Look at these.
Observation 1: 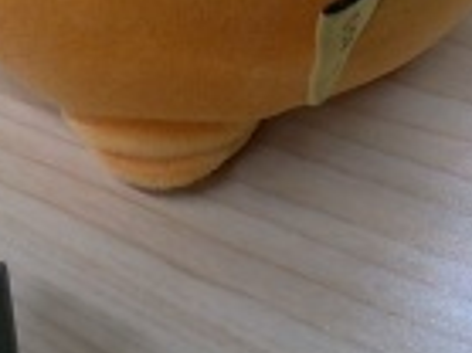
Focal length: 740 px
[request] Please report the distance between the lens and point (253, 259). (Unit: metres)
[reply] 0.113 m
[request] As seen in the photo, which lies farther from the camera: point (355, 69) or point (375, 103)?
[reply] Point (375, 103)
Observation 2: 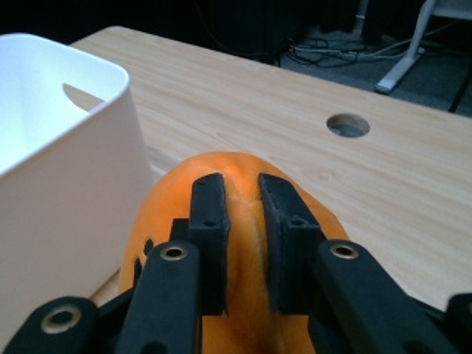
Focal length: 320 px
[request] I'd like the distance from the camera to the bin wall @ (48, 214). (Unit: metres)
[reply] 0.172 m
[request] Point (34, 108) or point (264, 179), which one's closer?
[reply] Point (264, 179)
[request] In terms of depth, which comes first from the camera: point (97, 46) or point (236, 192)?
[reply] Point (236, 192)
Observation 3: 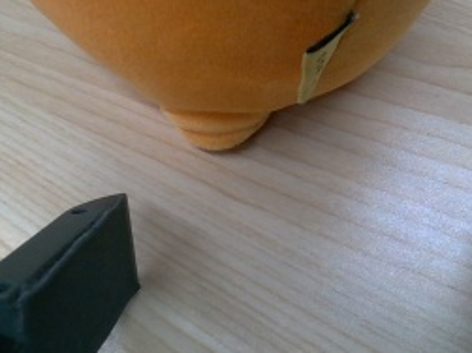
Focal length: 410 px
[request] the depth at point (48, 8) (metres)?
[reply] 0.085 m
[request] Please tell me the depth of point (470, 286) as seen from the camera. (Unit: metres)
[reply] 0.094 m
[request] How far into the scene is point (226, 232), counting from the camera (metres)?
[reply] 0.108 m
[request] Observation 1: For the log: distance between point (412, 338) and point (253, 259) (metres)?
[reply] 0.027 m
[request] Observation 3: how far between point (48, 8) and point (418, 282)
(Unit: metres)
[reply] 0.101 m
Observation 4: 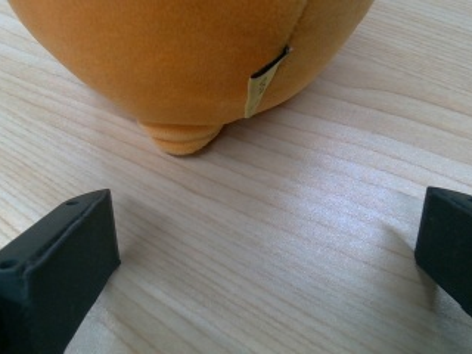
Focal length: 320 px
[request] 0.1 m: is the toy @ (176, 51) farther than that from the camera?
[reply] Nope
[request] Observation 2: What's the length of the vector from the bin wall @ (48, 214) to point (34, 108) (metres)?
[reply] 0.174 m
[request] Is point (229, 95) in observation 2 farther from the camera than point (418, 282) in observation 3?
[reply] Yep
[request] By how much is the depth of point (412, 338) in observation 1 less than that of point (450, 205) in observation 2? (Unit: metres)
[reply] 0.211 m
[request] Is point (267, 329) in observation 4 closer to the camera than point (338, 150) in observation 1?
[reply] Yep
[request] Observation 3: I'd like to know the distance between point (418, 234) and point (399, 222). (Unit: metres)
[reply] 0.006 m
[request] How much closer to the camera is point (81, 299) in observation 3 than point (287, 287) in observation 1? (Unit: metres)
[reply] 0.039 m
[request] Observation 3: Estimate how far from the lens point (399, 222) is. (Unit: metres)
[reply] 0.103 m
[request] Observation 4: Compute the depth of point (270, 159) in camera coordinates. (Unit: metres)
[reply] 0.117 m
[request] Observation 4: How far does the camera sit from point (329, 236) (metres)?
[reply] 0.104 m
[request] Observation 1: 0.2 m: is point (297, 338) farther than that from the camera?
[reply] Nope
